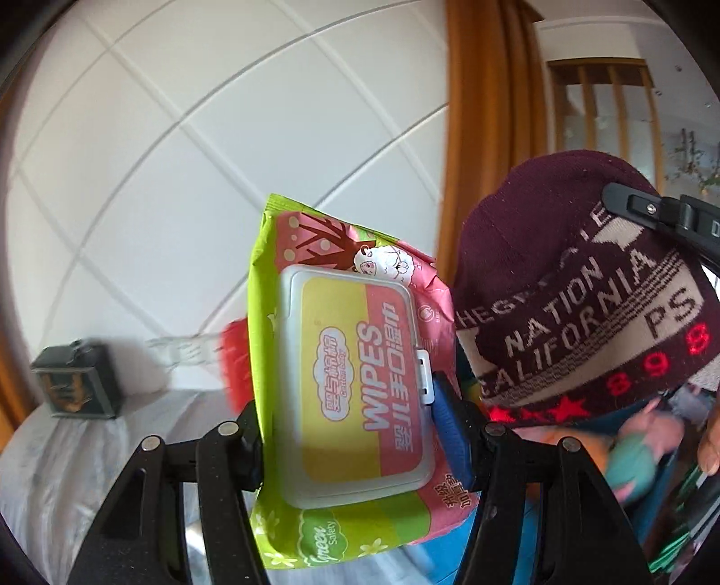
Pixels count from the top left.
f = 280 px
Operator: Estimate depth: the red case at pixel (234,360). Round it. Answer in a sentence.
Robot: It's 55 centimetres away.
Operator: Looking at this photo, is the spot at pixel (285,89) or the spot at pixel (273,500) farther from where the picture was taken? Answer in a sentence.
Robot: The spot at pixel (285,89) is further away.
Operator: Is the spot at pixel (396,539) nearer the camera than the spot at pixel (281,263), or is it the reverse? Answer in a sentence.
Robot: The nearer one is the spot at pixel (396,539).
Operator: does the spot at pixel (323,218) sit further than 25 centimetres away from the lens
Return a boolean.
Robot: False
